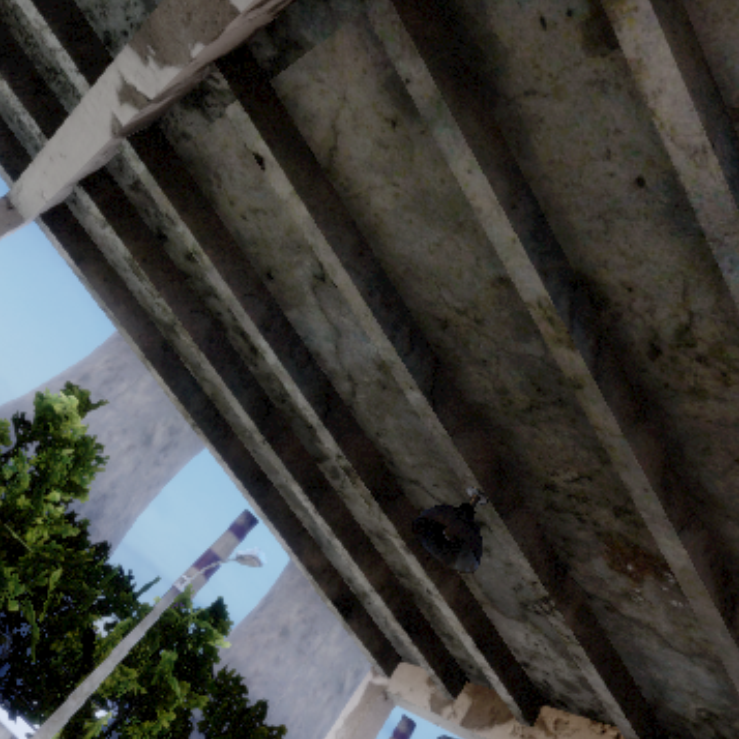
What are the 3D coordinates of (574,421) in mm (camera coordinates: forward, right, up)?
(4446, 1334, -314)

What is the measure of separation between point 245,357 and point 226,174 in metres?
1.99

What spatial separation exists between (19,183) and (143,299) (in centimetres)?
158

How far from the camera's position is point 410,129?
12.0 ft

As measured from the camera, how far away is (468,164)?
327cm

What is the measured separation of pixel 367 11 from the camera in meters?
3.01

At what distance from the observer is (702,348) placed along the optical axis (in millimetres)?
3587

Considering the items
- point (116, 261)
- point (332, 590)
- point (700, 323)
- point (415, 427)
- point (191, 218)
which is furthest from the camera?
point (332, 590)

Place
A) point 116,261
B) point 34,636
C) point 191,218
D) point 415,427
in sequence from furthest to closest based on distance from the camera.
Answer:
point 34,636
point 116,261
point 415,427
point 191,218

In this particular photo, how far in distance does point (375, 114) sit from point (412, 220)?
69 cm

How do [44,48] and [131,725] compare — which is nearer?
[44,48]

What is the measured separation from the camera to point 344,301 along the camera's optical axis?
4.93 meters

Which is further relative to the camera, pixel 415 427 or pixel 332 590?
pixel 332 590

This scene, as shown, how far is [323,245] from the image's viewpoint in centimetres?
423

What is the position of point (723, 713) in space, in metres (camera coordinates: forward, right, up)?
(5.62, 2.77, -2.66)

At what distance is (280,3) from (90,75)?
200 cm

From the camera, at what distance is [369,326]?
450cm

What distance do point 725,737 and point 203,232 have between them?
5.86m

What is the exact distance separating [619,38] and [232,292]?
3.41 meters

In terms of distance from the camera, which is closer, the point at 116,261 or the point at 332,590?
the point at 116,261

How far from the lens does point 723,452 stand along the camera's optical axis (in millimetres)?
3960

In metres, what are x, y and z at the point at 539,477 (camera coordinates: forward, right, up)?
(5.01, 1.23, -0.76)

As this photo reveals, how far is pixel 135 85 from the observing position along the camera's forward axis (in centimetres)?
370
